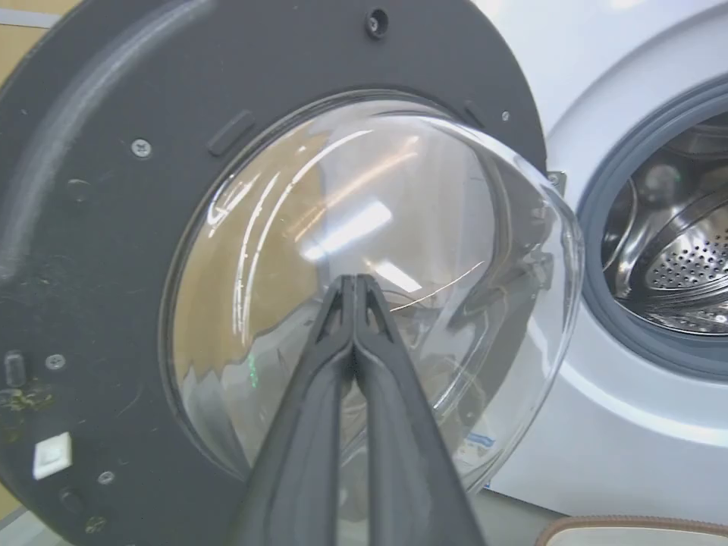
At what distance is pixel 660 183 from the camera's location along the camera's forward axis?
2.204 ft

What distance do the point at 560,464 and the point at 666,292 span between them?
43.2 centimetres

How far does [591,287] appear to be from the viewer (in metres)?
0.44

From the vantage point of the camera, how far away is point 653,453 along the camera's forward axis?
0.47 m

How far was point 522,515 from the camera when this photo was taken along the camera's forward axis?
0.60 meters

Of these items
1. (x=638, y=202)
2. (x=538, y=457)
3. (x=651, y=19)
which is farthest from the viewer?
(x=638, y=202)

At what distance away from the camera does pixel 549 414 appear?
1.680 ft

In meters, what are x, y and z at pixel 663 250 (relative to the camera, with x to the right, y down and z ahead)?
(0.584, -0.043, 0.704)

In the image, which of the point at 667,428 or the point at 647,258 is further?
the point at 647,258

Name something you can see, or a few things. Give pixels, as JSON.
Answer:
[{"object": "door", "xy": [70, 250]}, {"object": "glass bowl", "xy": [396, 238]}]

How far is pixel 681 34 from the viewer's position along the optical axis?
1.063ft

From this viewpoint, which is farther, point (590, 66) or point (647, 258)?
point (647, 258)

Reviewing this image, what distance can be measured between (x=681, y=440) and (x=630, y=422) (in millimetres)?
60

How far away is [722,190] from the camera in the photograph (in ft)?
2.04

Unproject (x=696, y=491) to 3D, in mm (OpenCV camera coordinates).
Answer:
(434, 286, 462)

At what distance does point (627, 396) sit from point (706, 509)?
189 millimetres

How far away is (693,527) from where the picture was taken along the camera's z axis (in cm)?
42.6

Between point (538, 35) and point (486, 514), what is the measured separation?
0.69m
